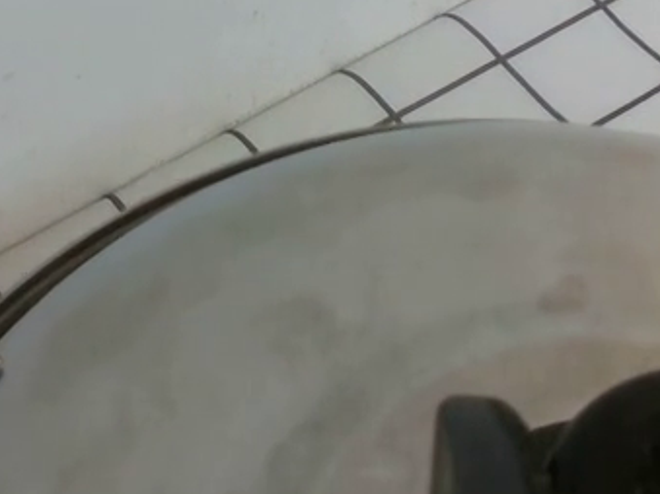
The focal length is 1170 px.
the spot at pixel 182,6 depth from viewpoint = 380 millimeters
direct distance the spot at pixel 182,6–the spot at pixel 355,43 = 98 millimeters
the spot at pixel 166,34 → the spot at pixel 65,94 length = 40 millimeters
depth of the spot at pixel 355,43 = 458 millimeters
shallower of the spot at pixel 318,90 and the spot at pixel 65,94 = The spot at pixel 65,94
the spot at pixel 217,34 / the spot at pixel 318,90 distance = 89 millimeters
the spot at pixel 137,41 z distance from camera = 377 millimeters
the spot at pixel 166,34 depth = 383 millimeters
